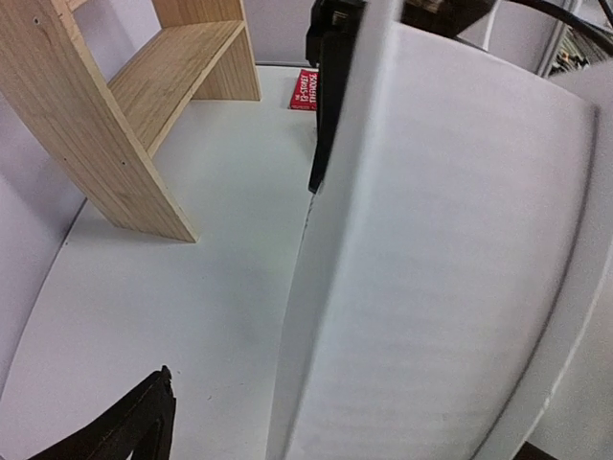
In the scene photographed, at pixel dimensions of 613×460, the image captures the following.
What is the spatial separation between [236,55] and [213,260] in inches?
17.08

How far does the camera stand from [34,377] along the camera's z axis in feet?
1.390

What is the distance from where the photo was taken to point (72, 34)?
212mm

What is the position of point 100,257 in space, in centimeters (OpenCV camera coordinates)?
(-38.1, 6.2, 54.8)

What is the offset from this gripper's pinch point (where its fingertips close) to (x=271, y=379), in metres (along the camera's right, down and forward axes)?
(-0.037, 0.164, 0.331)

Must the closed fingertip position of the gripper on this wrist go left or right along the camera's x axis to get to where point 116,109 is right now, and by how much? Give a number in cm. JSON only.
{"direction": "left", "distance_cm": 19.6}

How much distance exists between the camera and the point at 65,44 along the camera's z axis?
217mm

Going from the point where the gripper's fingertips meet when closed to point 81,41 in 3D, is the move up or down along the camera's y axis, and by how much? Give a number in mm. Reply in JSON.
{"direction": "up", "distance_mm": 224}

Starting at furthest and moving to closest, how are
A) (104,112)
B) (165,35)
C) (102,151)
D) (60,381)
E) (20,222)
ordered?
1. (165,35)
2. (20,222)
3. (60,381)
4. (102,151)
5. (104,112)

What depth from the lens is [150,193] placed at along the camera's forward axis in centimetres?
43.0

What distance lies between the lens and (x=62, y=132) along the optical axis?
0.341 metres

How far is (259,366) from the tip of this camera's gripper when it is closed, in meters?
0.376

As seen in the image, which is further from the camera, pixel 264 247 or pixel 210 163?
pixel 210 163

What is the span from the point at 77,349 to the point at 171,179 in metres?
0.380

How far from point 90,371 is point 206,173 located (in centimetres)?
43.1

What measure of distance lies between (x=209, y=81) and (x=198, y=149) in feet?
0.603

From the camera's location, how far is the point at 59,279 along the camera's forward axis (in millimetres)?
528

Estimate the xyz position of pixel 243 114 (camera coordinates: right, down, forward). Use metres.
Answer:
(-0.124, -0.253, 0.714)

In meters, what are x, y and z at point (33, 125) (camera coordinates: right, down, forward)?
(-0.369, -0.139, 0.336)

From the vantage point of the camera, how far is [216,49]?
49.7cm

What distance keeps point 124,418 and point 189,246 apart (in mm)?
504

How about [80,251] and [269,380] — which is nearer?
[269,380]

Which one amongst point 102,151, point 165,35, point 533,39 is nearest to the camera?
point 102,151

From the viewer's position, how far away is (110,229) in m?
0.579

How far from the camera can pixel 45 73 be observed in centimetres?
25.1

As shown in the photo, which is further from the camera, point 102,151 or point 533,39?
point 533,39

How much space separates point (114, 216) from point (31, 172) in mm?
213
